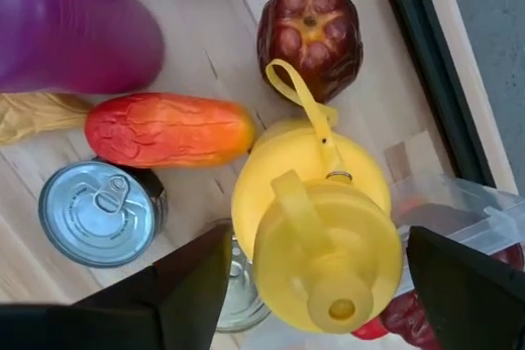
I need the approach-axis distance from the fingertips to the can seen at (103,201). That'd be 5.0 inches.
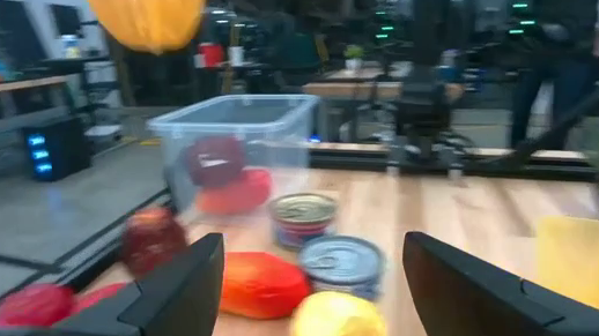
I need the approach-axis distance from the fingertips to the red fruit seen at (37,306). That'd be 5.8 inches.
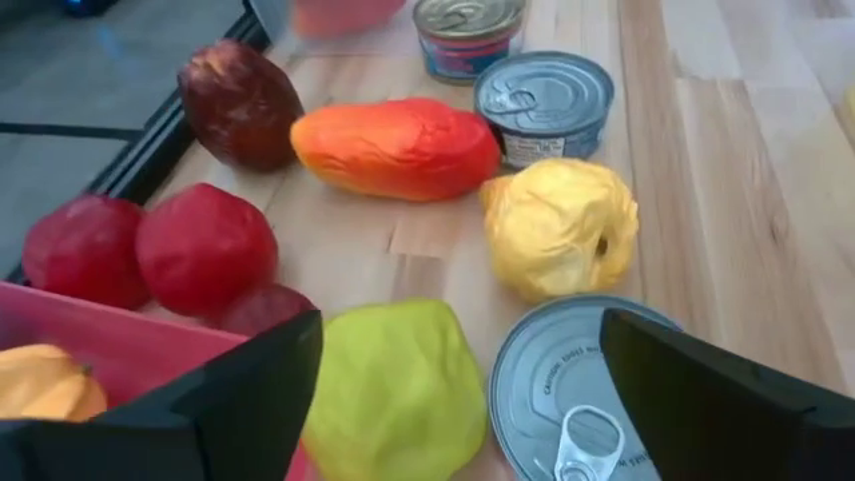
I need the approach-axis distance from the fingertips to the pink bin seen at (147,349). That'd be 2.6 inches.
